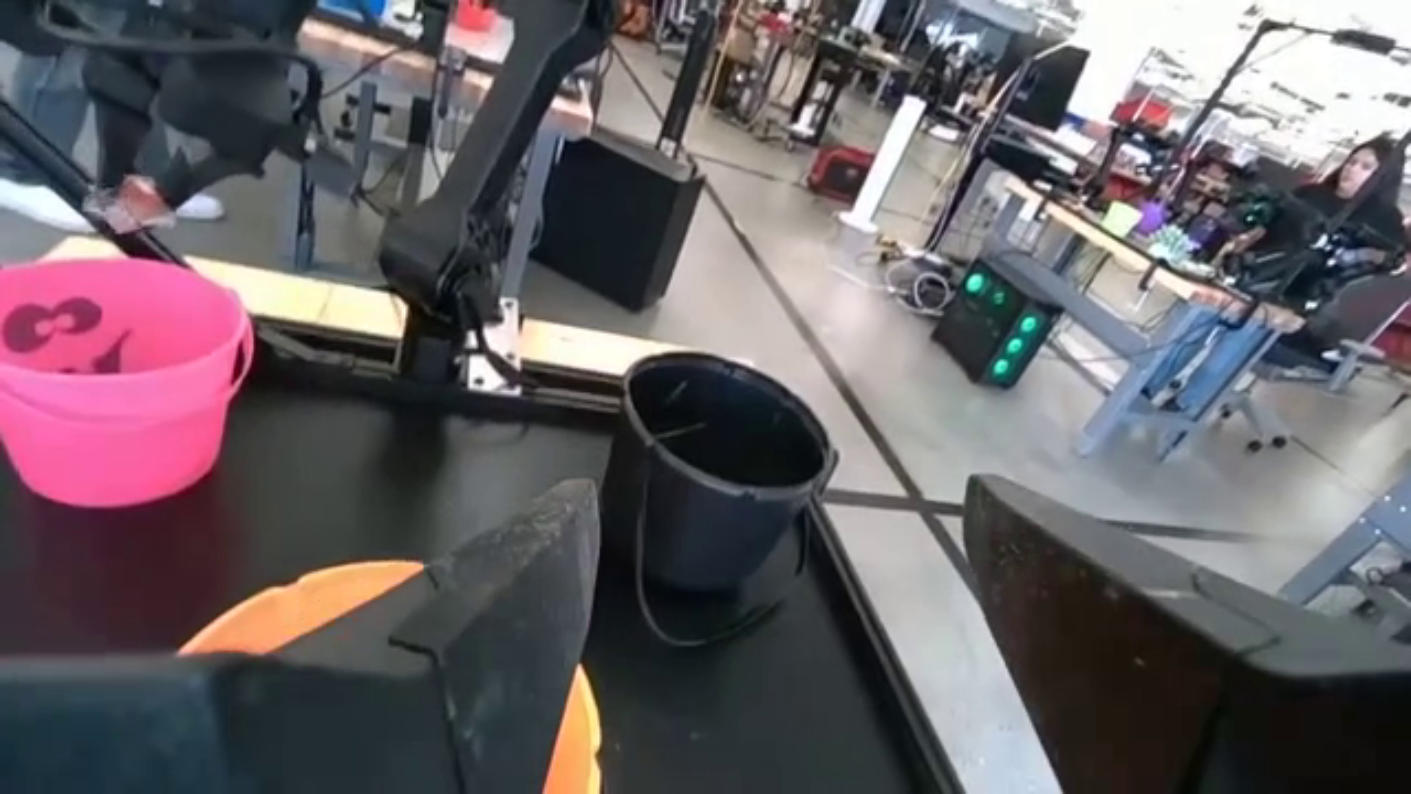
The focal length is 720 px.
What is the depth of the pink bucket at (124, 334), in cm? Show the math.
True span ~ 17.0 cm
Edge pixels: (126, 261), (126, 503)
Span in the image = 503 - 261 = 242 px
Distance from the camera = focal length * true span / span in the image = 720 * 17.0 / 242 = 50.6 cm
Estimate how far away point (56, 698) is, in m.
0.035
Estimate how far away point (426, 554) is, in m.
0.521
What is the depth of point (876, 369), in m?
3.205
